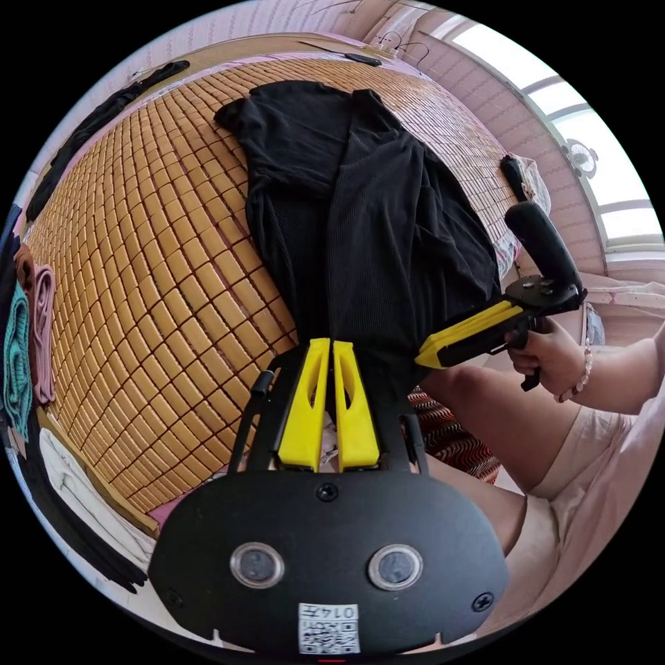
A string stretched from point (385, 416) to point (440, 269) would measure 24 centimetres.
Ranking point (353, 233) and point (440, 269) by depth, the farther comes out as point (440, 269).
Seen from the camera, point (278, 295) lies at a depth of 19 centimetres.
Between point (433, 280) and point (162, 350), the more distant from the lens is point (433, 280).
The camera is separated from point (385, 416) by 7 centimetres.
The image puts point (261, 348) at a depth of 19 centimetres.
